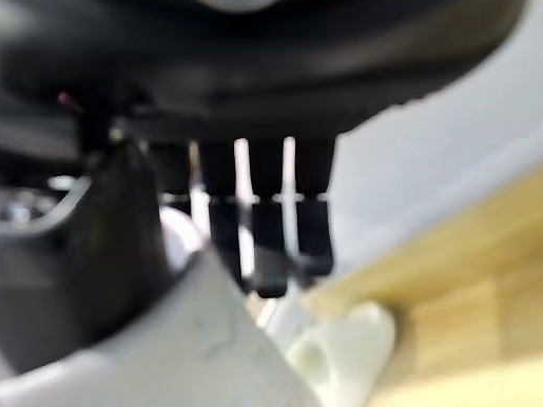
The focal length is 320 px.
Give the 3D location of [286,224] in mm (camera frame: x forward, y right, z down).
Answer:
(130, 6, 9)

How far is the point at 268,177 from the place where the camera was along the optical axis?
0.12 meters

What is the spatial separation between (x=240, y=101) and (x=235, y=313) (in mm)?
53

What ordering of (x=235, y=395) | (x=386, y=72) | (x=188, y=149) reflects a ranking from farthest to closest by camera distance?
(x=188, y=149), (x=235, y=395), (x=386, y=72)

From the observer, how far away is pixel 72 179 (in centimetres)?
5.8

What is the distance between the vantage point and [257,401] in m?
0.08

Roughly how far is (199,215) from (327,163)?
55mm

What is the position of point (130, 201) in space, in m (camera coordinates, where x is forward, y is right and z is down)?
(0.063, -0.029, 0.000)

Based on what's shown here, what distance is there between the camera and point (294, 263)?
0.424ft

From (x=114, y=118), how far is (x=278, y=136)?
3.8 cm

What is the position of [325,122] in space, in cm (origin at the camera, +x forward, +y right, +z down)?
(7.1, 1.2, -1.8)

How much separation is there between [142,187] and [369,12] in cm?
5.2

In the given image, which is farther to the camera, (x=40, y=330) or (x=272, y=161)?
(x=272, y=161)

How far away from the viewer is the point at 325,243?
127mm

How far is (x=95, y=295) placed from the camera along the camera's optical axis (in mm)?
59

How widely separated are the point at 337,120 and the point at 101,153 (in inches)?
1.95

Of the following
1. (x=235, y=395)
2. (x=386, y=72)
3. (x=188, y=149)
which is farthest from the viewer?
(x=188, y=149)

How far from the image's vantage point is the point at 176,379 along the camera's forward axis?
0.217ft

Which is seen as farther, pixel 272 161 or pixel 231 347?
pixel 272 161

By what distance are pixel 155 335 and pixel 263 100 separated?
0.05 meters

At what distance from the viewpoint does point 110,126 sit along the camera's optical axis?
0.06 metres

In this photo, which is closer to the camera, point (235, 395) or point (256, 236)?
point (235, 395)

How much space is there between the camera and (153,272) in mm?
70
